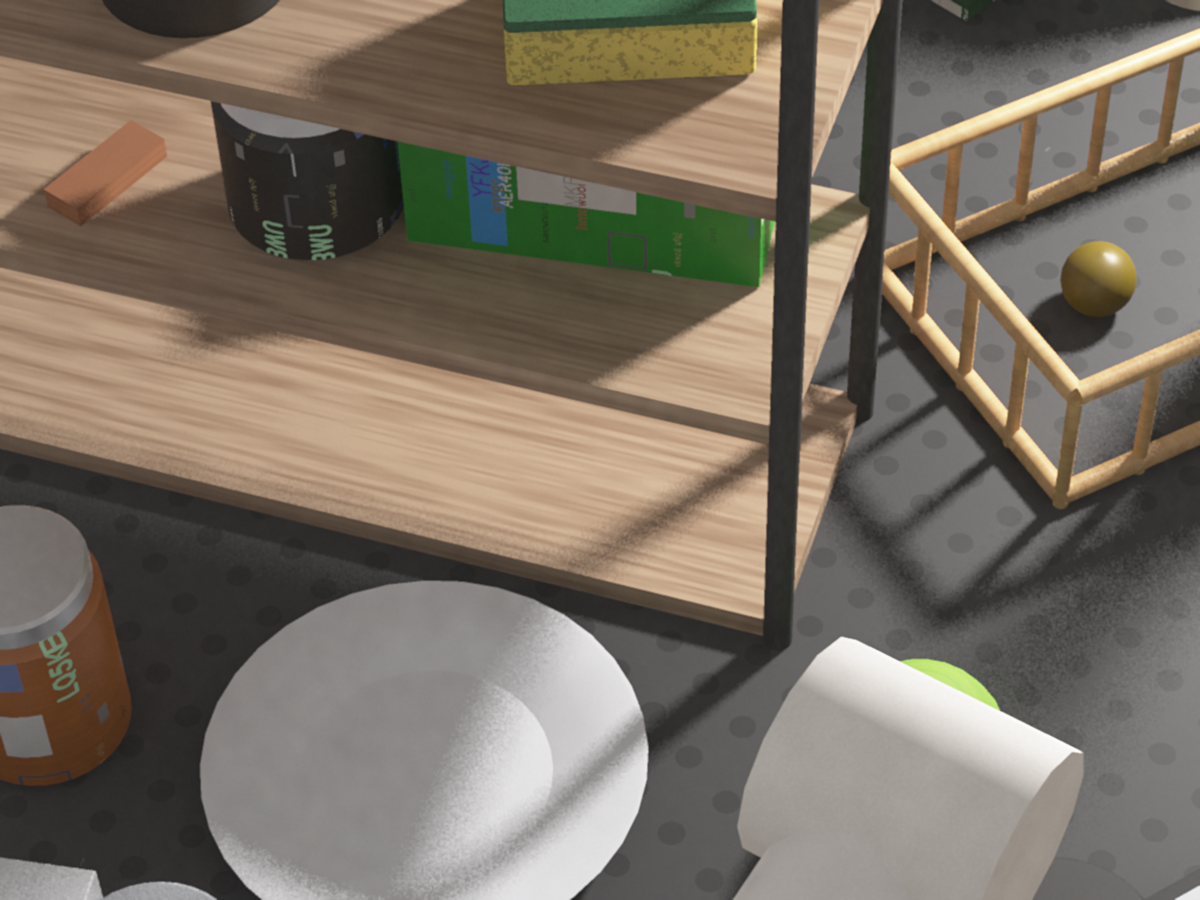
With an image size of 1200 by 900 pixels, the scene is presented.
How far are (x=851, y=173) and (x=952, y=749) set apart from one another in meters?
0.881

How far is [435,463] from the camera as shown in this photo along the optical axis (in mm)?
1530

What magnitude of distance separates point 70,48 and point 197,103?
0.187 metres

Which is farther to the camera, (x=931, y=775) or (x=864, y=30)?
(x=864, y=30)

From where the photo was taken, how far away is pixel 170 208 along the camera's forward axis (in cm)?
145.2

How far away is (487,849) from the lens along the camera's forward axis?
1389mm

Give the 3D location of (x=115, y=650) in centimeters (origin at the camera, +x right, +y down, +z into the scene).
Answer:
(-22.5, 9.3, 140.2)

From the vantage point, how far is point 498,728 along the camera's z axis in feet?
4.702

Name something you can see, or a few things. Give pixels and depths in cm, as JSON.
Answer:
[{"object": "ball", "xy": [1098, 279], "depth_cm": 157.5}, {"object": "block", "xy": [105, 173], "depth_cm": 145.2}]

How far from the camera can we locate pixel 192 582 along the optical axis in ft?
4.922

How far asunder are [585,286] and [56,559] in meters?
0.274

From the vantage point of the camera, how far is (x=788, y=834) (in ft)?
2.775

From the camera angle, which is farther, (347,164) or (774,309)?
(347,164)

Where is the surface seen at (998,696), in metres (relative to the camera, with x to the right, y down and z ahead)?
(0.191, 0.118, 1.444)

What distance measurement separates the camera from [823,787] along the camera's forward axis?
83.6 cm

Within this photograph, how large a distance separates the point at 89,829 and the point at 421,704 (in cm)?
16.6

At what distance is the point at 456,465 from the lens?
152.9 cm

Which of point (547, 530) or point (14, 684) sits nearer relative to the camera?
point (14, 684)
